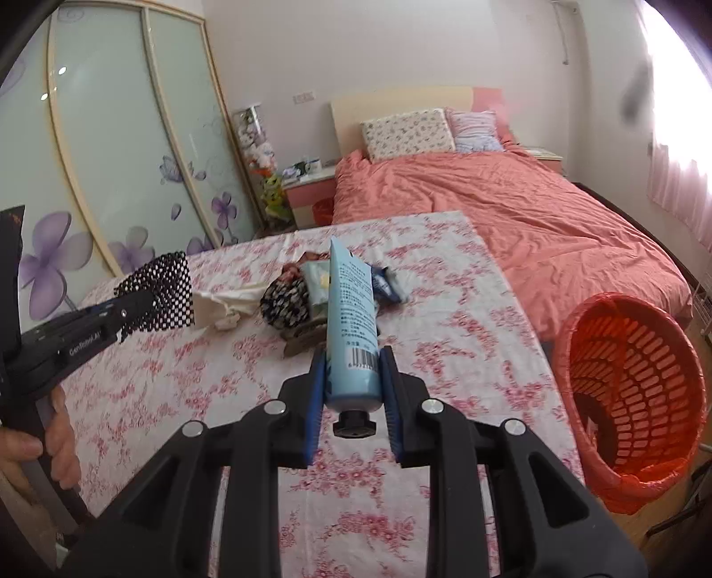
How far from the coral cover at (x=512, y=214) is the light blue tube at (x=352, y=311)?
113.7 cm

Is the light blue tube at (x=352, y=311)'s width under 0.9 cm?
No

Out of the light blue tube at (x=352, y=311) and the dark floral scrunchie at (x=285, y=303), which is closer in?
The light blue tube

